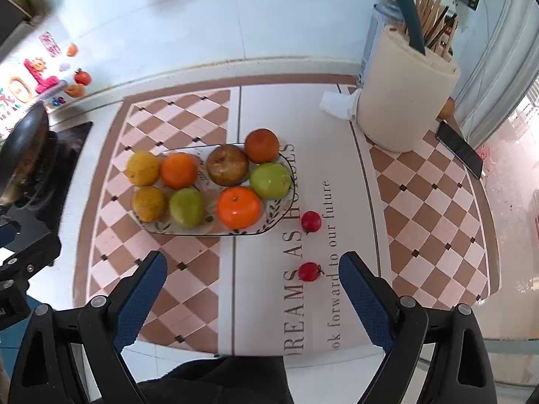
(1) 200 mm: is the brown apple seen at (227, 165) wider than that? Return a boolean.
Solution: false
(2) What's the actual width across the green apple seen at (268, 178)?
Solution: 59 mm
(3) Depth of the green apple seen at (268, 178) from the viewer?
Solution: 316 mm
